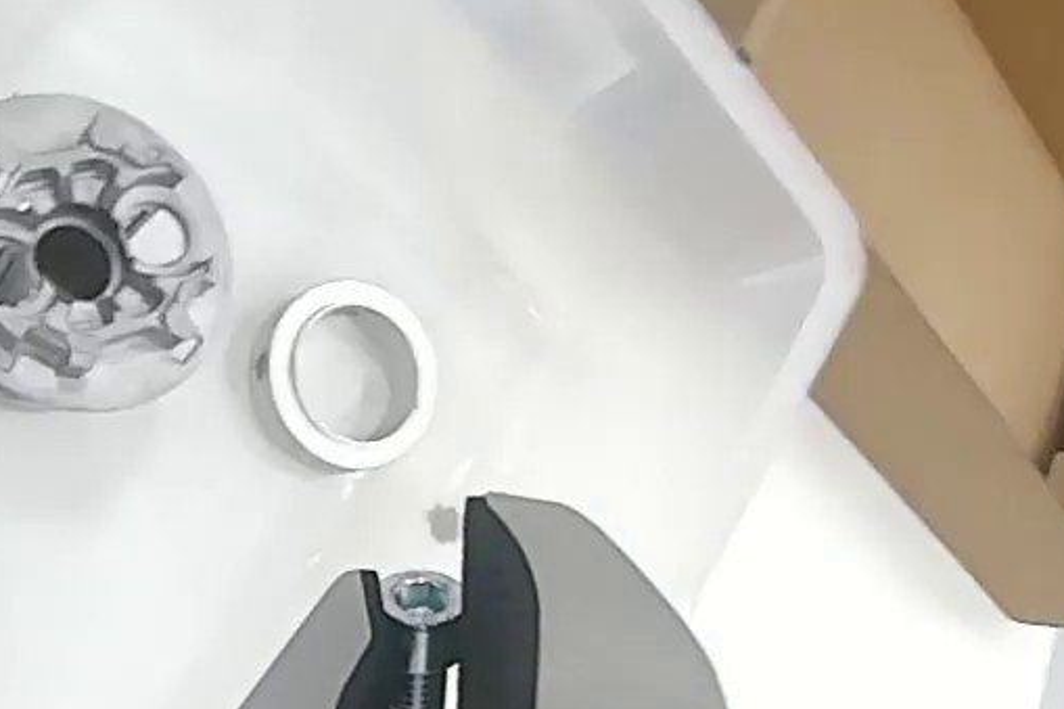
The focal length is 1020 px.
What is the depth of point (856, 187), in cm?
39.2
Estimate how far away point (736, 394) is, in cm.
23.6
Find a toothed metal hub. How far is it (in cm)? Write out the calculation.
Location: (65, 241)
Edges: (70, 97), (70, 406)
Size in the image = 406 - 97 = 309 px
Physical size ≈ 5.5 cm
Depth = focal length * physical size / size in the image = 1020 * 5.5 / 309 = 18.2 cm
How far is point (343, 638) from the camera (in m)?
0.11
